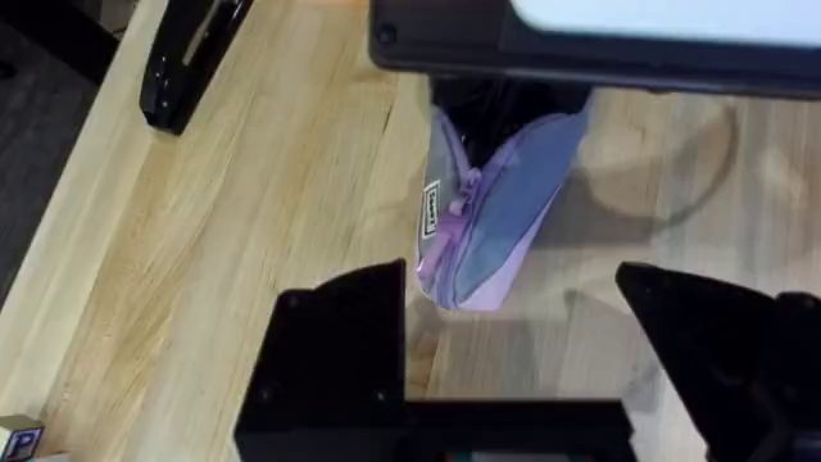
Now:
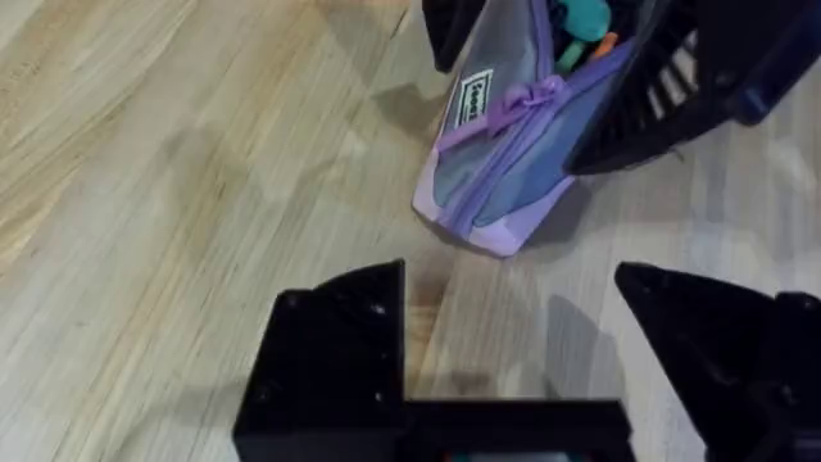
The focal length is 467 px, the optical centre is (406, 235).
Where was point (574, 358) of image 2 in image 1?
[543, 391]
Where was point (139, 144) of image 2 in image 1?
[217, 258]
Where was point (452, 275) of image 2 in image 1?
[442, 331]
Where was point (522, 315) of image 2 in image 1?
[500, 358]
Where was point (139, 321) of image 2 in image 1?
[235, 386]
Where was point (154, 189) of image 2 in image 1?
[231, 291]
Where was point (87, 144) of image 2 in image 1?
[187, 264]
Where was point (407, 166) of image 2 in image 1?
[402, 245]
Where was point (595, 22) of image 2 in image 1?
hidden
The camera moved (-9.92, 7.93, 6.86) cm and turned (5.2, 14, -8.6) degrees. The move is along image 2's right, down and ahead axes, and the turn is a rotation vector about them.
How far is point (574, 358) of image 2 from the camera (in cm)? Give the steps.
In image 1: (543, 391)
Lens distortion: small
Without the rotation = (543, 391) rotated by (-5.2, -14, 8.6) degrees = (401, 444)
Parallax in x = 401 - 574 = -173 px
Pixels from centre = 401 - 406 = -5 px
Depth = (focal length · move right - pixels from centre · move ahead) / parallax = (467 · (-9.92) - (-5) · 6.86) / (-173) = (-4632.64 - (-34.3)) / (-173) = -4598.34 / (-173) = 26.6 cm
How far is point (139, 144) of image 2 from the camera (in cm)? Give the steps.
In image 1: (217, 258)
Lens distortion: small
Without the rotation = (217, 258) rotated by (-5.2, -14, 8.6) degrees = (60, 265)
Parallax in y = 265 - 144 = 121 px
Pixels from centre = 265 - 235 = 30 px
Depth = (focal length · move down - pixels from centre · move ahead) / parallax = (467 · 7.93 - 30 · 6.86) / 121 = (3703.31 - 205.8) / 121 = 3497.51 / 121 = 28.9 cm
